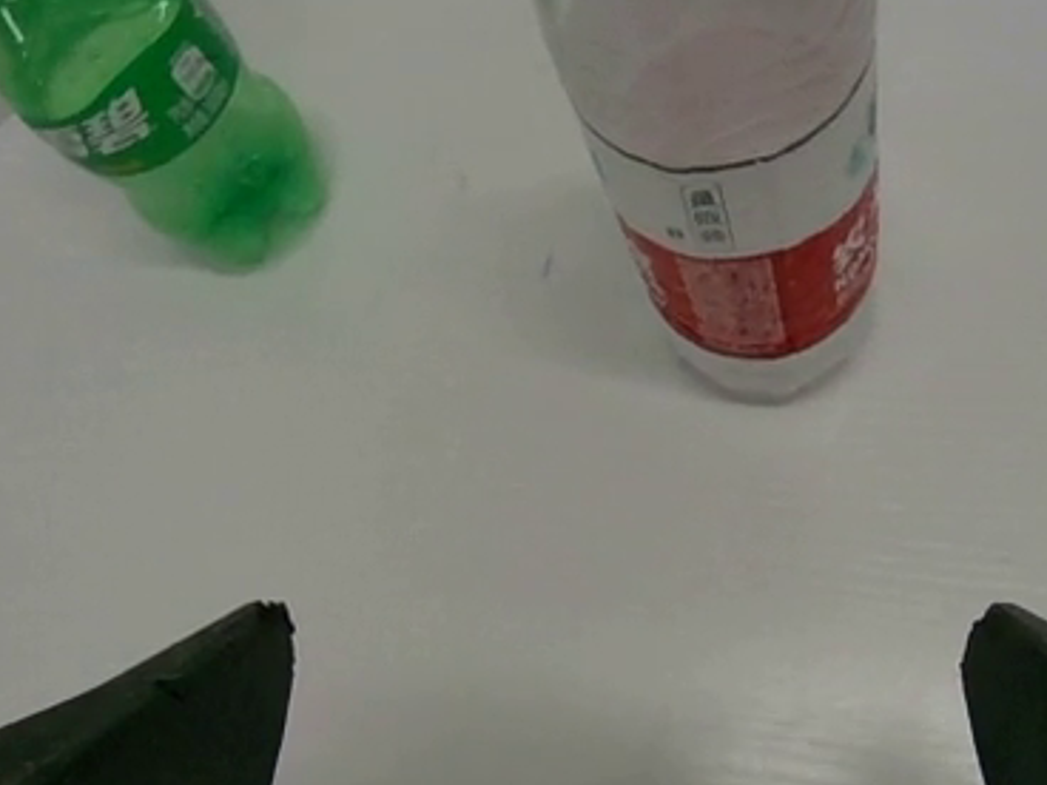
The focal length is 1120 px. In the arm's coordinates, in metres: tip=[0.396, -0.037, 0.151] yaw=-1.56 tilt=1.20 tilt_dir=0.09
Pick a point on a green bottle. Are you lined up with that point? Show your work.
Green bottle: pixel (86, 18)
Going straight down, the gripper lands at: (762, 751)
Gap right in the picture: about -0.148 m
Gap up in the picture: about 0.173 m
Picture right, in the arm's axes = (cos(yaw), sin(yaw)) = (cos(-1.56), sin(-1.56)) = (0.011, -1.000)
Picture up, in the arm's axes = (-sin(yaw), cos(yaw)) = (1.000, 0.011)
Move = gap right * picture right + gap up * picture up = -0.148 * (0.011, -1.000) + 0.173 * (1.000, 0.011) = (0.171, 0.150) m
Goal = tip + move = (0.396, -0.037) + (0.171, 0.150) = (0.567, 0.113) m
Distance to move = sqrt(0.171^2 + 0.150^2) = 0.227 m
Lined up (within 0.02 m)? 0.227 >= 0.02, so no
